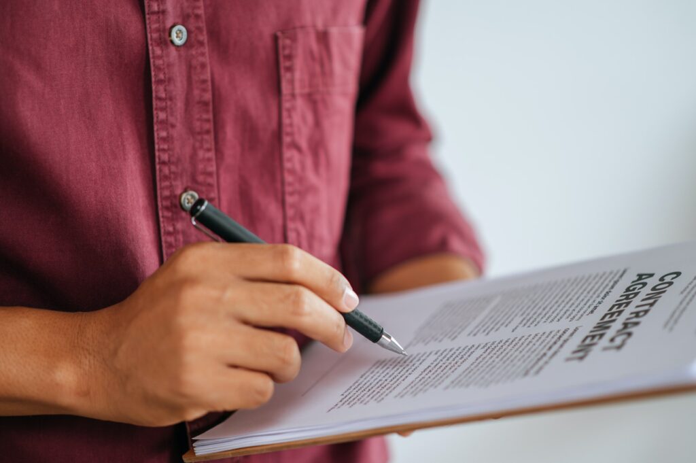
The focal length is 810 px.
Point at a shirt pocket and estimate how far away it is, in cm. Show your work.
Position in the image: (318, 132)
Edge pixels: (314, 253), (320, 30)
Size in pixels = √((320 - 314)² + (253 - 30)²) = 223 px
Physical size ≈ 13.3 cm
Distance = focal length × physical size / size in pixels = 810 × 13.3 / 223 = 48.3 cm
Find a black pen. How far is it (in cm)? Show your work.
Position in the image: (247, 236)
Edge pixels: (179, 197), (405, 353)
Size in pixels = √((405 - 179)² + (353 - 197)²) = 275 px
Physical size ≈ 12.7 cm
Distance = focal length × physical size / size in pixels = 810 × 12.7 / 275 = 37.4 cm
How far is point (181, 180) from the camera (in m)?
0.412
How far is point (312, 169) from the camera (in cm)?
48.0
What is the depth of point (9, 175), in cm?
38.0
